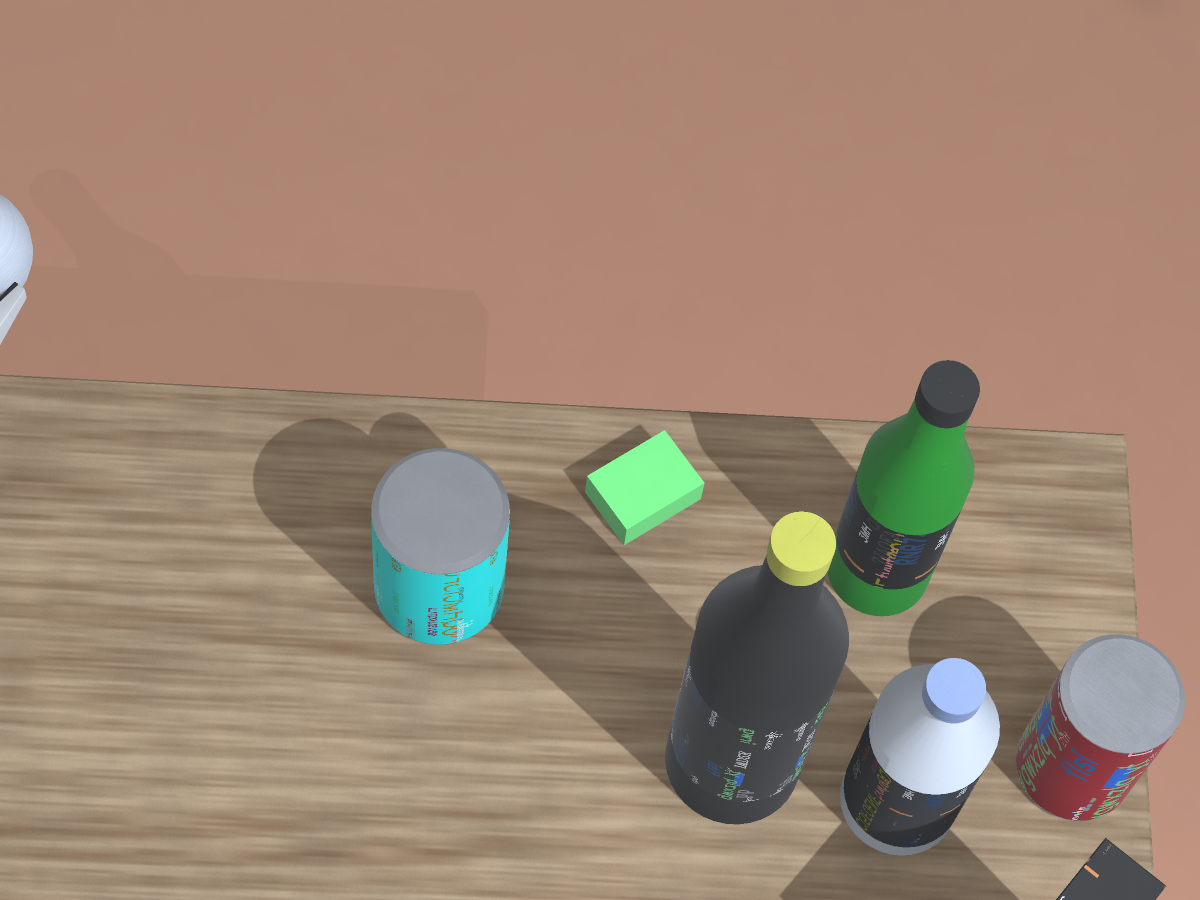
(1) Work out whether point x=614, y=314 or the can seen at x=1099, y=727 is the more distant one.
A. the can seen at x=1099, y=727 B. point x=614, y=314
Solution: B.
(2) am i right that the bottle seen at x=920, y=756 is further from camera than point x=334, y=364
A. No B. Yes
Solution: A.
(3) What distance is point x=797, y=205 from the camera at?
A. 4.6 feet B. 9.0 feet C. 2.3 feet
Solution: B.
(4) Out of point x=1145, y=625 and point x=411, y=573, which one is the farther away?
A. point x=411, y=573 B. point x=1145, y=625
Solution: B.
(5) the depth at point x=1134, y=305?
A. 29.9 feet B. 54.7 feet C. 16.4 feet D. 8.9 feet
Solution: D.
